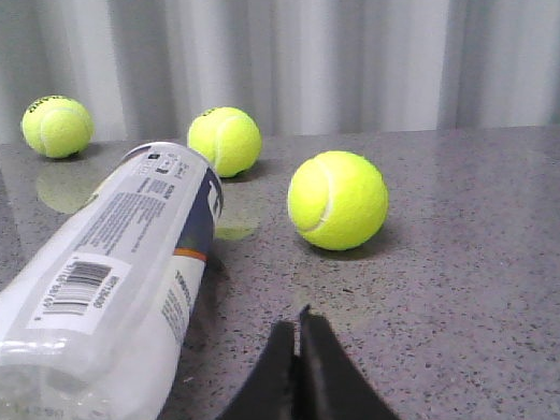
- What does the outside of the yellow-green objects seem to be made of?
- Fuzzy felt.
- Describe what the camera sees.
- Three yellow-green tennis balls sit on a speckled grey surface, with a pale wall or curtain behind them. A white cylinder with printed text and a barcode lies on the left, and a dark pointed shape, probably part of the gripper, shows at the bottom.
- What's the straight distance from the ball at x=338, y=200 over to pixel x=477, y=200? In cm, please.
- About 16.2 cm.
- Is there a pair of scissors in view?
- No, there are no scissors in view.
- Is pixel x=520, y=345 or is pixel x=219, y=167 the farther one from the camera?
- The farther one is pixel x=219, y=167.
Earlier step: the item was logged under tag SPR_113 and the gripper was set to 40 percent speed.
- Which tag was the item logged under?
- The item was logged under tag SPR_113.
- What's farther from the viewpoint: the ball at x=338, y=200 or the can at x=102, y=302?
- Looks like the ball.
